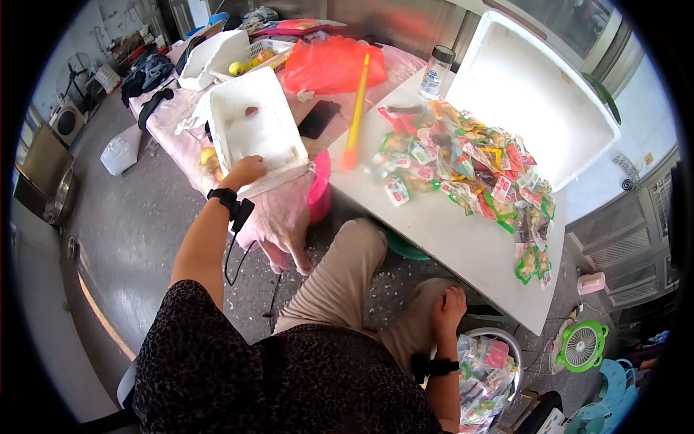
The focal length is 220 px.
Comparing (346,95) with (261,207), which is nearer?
(261,207)

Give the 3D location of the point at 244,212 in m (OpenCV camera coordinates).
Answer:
(-0.214, -0.009, 0.421)

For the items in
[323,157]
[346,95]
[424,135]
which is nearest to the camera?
[424,135]

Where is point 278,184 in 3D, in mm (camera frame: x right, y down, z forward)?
(-174, -82, 529)

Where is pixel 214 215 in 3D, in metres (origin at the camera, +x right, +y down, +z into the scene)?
(-0.228, -0.004, 0.327)

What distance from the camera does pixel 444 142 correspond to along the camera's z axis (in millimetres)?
520

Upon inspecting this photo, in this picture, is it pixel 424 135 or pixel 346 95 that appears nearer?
pixel 424 135

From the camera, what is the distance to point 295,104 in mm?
681

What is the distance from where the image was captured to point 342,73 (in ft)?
2.212

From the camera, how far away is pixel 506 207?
48.6 cm

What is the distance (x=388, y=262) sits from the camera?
3.038 feet

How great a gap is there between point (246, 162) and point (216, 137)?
0.146 m

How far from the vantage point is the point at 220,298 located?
279 mm

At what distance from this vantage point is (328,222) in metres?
0.880

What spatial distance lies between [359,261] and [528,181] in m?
0.569

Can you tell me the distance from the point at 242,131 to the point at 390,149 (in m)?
0.439

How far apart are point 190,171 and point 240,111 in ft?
0.841

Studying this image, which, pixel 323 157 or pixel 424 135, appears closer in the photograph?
pixel 424 135

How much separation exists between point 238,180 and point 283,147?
184mm

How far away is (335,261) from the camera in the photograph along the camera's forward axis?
1.562 ft

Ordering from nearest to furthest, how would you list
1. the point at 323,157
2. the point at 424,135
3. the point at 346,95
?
the point at 424,135
the point at 323,157
the point at 346,95

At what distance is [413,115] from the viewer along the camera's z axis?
22.27 inches

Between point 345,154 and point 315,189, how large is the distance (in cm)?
11.3
